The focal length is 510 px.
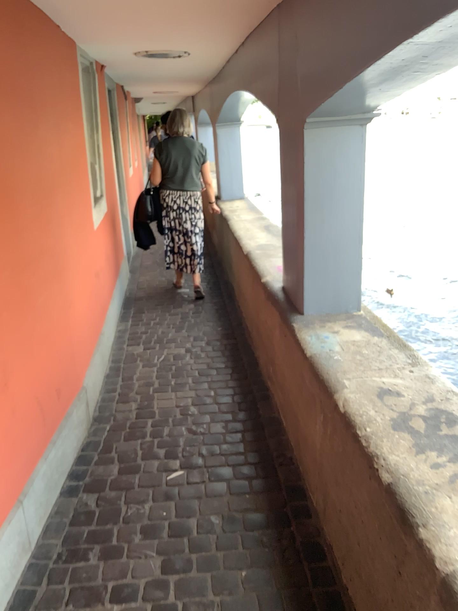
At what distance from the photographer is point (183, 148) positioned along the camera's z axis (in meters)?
4.40

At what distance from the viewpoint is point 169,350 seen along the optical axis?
3488 mm

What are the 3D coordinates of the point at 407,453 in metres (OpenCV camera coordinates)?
(0.48, 0.41, 1.36)

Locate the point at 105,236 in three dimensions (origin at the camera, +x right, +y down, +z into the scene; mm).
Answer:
(-907, -460, 3777)

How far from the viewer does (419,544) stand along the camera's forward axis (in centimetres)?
111

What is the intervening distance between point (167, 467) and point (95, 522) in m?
0.40

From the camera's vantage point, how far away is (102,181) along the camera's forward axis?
3867mm

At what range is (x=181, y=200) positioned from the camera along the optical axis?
4484mm

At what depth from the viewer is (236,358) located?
3369 millimetres

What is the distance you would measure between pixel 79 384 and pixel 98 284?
91 centimetres

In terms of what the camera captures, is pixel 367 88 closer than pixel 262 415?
Yes

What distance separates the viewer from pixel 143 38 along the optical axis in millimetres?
3014

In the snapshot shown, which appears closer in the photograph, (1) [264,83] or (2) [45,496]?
(2) [45,496]

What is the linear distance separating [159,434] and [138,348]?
1.08 metres

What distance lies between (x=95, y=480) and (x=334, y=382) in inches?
45.9

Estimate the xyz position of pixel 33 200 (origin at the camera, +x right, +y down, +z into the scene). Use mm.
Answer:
(-767, -387, 2020)

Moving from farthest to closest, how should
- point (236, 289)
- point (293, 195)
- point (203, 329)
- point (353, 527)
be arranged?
point (236, 289) > point (203, 329) > point (293, 195) > point (353, 527)

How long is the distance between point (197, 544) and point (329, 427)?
66cm

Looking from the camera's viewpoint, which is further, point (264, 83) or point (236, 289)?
point (236, 289)

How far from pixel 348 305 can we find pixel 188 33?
1824 millimetres

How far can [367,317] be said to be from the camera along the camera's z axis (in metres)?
2.32

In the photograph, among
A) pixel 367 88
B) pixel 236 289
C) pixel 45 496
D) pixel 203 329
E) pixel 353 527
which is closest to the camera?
pixel 353 527

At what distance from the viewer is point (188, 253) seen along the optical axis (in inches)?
181
